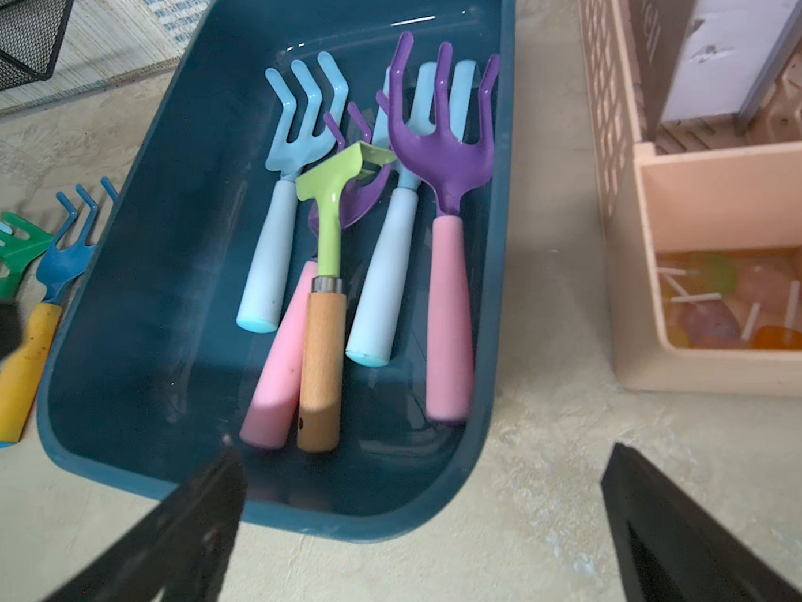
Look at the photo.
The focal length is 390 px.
- the yellow handle located at [3, 417] from gripper fingertips: 37.8cm
